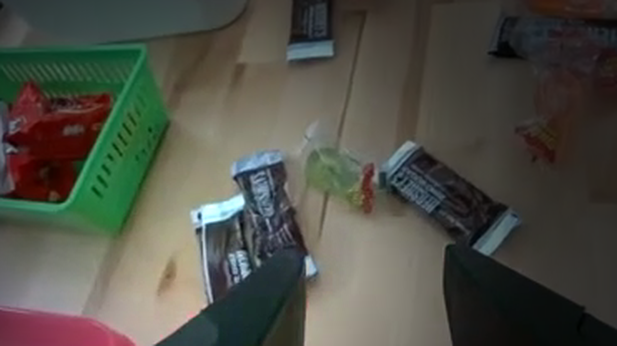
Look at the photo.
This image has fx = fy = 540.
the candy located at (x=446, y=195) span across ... 3 cm
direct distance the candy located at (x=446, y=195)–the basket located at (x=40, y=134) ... 23 cm
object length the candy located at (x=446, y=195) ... 7 cm
